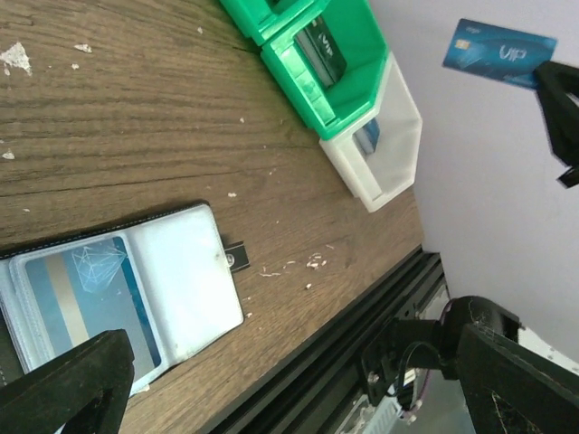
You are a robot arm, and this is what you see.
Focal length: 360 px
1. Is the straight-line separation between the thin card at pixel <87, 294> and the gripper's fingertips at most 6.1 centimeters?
Nope
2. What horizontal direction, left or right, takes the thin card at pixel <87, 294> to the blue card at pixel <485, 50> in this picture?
Right
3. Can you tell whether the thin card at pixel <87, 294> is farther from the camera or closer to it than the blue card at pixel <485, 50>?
Closer
